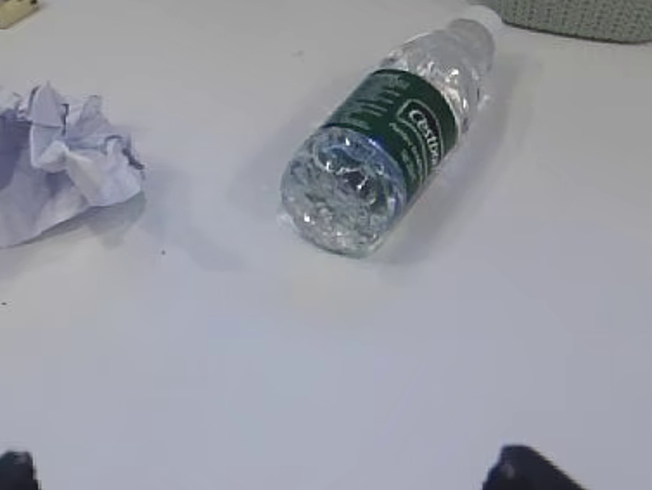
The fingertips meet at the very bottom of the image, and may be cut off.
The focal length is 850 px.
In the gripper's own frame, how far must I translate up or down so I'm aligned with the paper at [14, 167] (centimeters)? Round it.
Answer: 5 cm down
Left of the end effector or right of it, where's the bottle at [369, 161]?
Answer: right
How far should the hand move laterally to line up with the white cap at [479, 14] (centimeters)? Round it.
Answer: 14 cm right
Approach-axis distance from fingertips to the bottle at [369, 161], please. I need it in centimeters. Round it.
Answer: 28 cm
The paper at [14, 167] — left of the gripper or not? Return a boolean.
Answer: true
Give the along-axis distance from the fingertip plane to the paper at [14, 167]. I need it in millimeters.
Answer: 330 mm
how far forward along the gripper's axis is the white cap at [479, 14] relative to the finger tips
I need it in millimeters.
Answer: 410 mm
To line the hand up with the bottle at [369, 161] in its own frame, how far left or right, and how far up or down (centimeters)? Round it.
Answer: 6 cm right, then 3 cm down
